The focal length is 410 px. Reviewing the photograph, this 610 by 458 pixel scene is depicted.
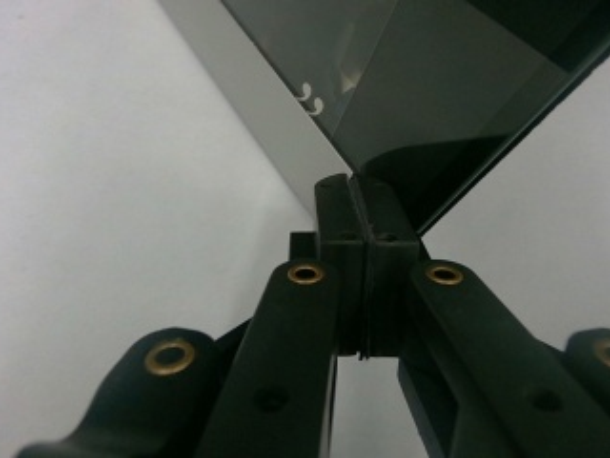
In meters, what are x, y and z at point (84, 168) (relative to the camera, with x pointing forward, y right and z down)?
(0.133, -0.070, -0.019)

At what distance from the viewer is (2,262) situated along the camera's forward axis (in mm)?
120

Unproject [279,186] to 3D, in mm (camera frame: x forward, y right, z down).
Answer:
(132, -8, -14)

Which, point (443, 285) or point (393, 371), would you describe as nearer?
point (443, 285)

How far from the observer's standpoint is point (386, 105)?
9.2cm

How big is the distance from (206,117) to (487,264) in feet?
0.34

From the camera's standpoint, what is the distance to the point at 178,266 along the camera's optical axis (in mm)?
122

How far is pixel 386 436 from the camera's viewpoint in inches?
4.23

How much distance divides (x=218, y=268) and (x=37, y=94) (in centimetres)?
8.9

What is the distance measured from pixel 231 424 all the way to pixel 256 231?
0.08 meters

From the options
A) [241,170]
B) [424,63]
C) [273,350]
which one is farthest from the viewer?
[241,170]

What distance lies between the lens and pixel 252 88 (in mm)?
146

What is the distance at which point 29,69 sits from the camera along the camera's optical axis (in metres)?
0.15

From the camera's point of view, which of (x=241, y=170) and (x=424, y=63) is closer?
(x=424, y=63)

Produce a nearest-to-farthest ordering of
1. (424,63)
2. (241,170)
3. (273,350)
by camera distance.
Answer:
(273,350), (424,63), (241,170)

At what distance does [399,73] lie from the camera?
0.281 ft

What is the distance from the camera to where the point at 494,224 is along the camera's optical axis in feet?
0.44

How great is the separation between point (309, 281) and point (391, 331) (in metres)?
0.02

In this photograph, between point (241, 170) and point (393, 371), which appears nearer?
point (393, 371)

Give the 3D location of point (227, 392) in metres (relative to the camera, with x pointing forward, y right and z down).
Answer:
(0.052, -0.010, 0.020)

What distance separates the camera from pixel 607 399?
5.0cm

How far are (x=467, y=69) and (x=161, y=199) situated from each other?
96 mm
